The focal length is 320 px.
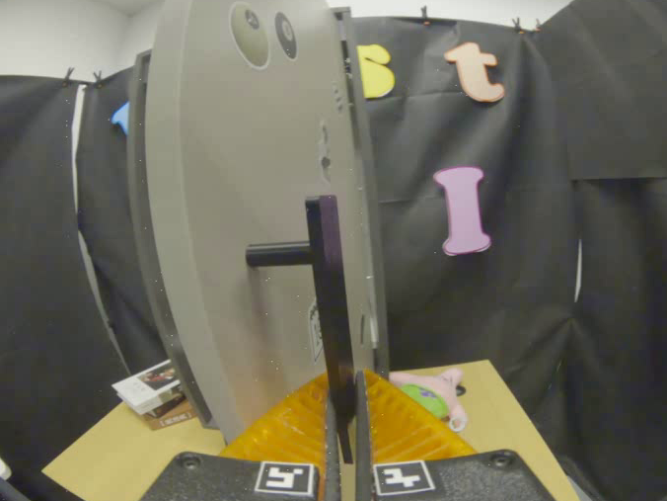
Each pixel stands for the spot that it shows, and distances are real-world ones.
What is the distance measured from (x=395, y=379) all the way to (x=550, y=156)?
93.9cm

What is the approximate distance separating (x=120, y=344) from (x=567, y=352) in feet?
5.873

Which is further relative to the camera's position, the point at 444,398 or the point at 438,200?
the point at 438,200

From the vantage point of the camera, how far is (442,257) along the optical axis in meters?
0.946

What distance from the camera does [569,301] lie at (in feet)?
2.953

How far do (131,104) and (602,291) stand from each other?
1354 mm

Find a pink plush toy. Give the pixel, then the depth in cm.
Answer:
(433, 392), 65.0 cm

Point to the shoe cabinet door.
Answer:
(236, 217)

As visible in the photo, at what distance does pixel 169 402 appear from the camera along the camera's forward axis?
69.1 centimetres

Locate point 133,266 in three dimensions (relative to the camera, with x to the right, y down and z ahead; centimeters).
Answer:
(-73.4, 6.7, 100.0)

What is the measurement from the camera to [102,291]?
3.316 feet

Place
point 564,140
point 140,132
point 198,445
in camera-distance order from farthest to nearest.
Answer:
point 564,140, point 198,445, point 140,132

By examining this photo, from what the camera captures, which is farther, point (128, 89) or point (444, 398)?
point (128, 89)

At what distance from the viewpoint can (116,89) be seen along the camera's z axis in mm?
923

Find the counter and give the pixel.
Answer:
(124, 460)

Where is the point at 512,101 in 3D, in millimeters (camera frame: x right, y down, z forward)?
(597, -574, 824)

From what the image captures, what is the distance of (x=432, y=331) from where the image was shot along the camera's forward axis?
3.247 feet

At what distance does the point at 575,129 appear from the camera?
72.8cm

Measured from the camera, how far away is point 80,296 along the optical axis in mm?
919

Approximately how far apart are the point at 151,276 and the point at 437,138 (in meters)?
0.879
